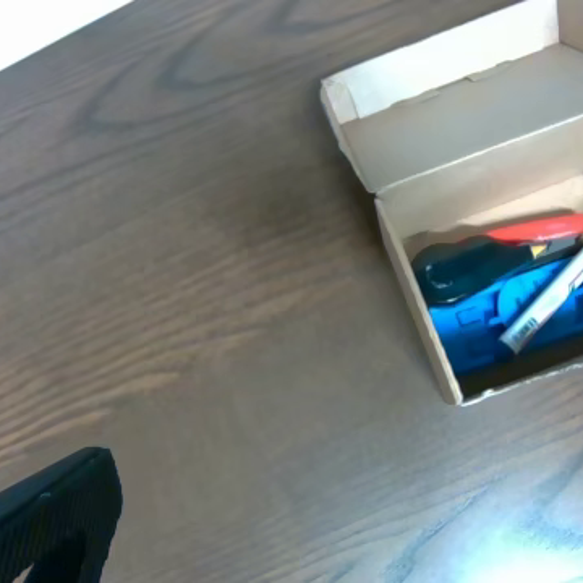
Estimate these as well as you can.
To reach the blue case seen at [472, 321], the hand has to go right.
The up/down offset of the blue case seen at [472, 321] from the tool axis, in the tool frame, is 5 inches down.
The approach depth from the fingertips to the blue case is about 10 inches.
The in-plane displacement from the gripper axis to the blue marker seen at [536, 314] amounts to 5 inches right and 4 inches down.
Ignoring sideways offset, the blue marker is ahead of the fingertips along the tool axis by 10 inches.
